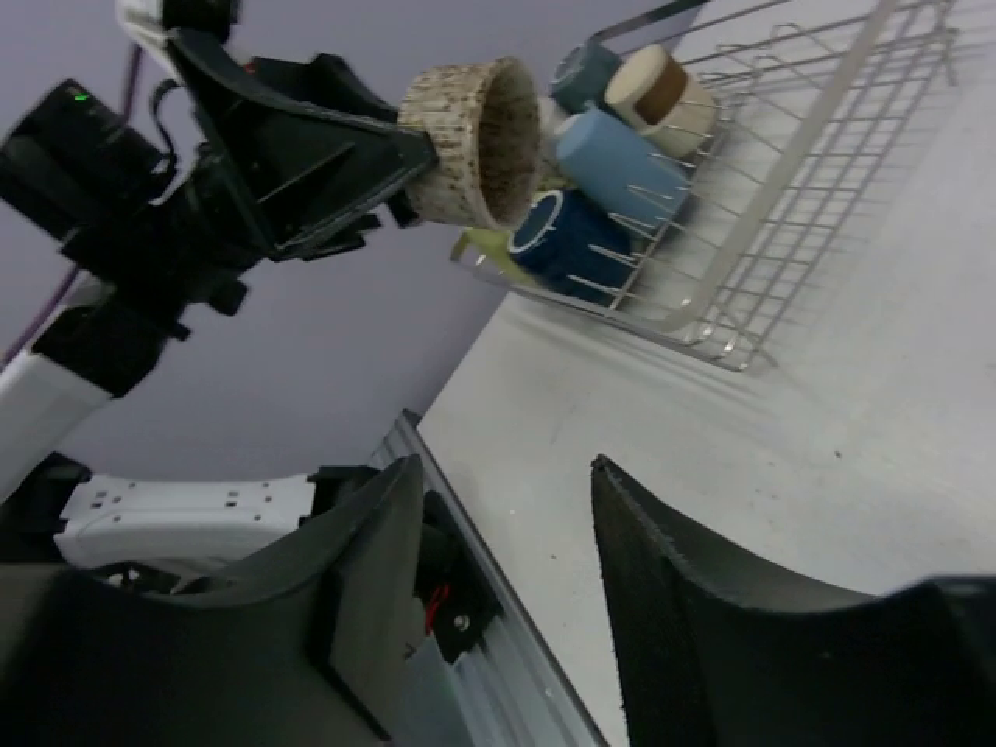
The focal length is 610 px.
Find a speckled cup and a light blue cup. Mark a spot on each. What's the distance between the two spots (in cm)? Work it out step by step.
Speckled cup: pixel (478, 115), depth ≈ 22.4 cm
Light blue cup: pixel (603, 156), depth ≈ 52.4 cm
Offset across the image ≈ 13.3 cm
Depth offset = 52.4 - 22.4 = 30.0 cm
Total distance = sqrt(offset across the image^2 + depth offset^2) = sqrt(13.3^2 + 30.0^2) = 32.8 cm
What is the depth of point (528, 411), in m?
0.631
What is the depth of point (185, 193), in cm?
30.5
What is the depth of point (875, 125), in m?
0.456
